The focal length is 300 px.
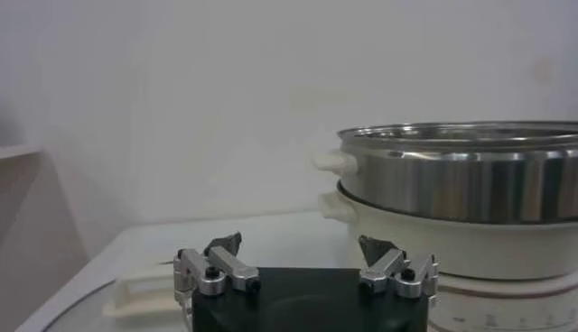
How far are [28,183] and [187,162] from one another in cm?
36.5

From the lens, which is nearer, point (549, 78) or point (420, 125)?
point (420, 125)

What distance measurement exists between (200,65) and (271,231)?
393mm

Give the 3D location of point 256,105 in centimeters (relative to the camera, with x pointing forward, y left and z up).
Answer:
(68.1, 7.7, 14.2)

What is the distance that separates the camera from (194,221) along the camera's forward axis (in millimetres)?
722

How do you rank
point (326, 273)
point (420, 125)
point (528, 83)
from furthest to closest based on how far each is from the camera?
point (528, 83) → point (420, 125) → point (326, 273)

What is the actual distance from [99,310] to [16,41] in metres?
0.575

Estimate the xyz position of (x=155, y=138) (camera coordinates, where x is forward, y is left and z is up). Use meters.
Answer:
(0.677, 0.308, 0.066)

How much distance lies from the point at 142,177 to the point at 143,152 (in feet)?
0.200

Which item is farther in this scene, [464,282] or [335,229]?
[335,229]

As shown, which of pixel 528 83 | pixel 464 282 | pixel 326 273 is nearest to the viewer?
pixel 326 273

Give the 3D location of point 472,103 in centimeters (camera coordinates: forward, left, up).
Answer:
(74.0, -45.8, 16.1)

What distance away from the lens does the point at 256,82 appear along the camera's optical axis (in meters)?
0.669

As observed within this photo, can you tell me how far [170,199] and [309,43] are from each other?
1.603ft

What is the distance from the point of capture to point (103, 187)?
2.277ft

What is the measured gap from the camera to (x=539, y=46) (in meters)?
0.731

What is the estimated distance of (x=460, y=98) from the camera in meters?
0.733

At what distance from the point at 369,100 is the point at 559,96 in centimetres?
51.4

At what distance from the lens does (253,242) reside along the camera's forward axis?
0.597 meters

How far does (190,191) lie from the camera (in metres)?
0.715

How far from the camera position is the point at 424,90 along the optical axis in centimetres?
71.9

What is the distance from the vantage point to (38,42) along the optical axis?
1.993 feet

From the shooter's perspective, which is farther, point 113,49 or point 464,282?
point 113,49
